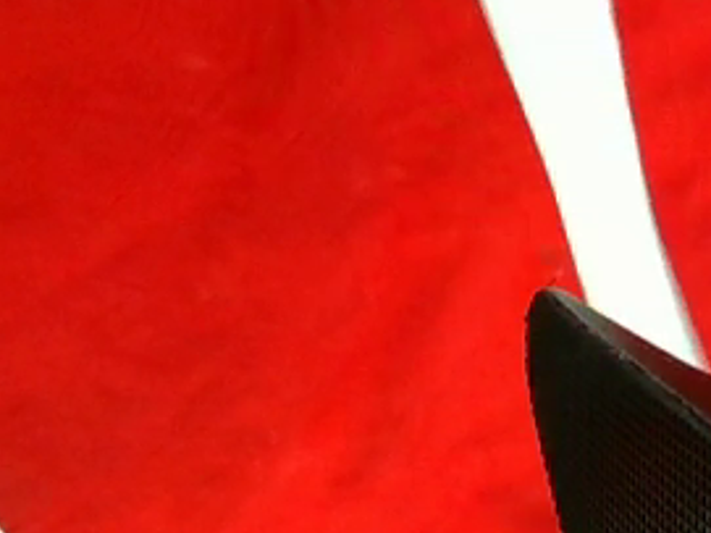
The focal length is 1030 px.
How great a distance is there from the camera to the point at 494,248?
1.034 ft

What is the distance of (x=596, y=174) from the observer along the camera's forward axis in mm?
314

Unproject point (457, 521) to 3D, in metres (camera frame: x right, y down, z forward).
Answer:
(0.035, 0.089, 0.375)

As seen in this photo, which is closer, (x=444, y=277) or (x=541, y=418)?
(x=541, y=418)

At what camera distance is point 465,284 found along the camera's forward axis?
12.55 inches

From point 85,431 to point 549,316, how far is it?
191mm

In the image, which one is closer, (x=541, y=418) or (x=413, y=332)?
(x=541, y=418)

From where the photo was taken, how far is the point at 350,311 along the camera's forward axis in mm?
308

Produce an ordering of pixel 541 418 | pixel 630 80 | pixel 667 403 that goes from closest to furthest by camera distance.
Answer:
1. pixel 667 403
2. pixel 541 418
3. pixel 630 80

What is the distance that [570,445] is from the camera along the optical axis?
0.440 ft

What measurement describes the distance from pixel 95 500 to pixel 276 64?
0.146 metres

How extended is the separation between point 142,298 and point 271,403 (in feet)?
0.191

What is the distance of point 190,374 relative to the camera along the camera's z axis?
0.300m

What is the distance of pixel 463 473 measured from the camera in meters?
0.362

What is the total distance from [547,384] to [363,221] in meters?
0.153

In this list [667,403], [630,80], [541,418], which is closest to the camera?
[667,403]

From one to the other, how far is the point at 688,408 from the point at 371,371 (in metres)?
0.223

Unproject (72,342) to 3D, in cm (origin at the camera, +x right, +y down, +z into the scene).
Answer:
(-7.8, 2.1, 27.9)

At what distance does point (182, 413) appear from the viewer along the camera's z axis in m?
0.306

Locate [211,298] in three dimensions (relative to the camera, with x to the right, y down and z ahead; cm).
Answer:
(-4.1, 0.9, 28.8)

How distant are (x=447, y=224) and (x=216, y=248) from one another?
0.226 feet

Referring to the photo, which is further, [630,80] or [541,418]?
[630,80]

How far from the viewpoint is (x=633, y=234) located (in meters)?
0.332
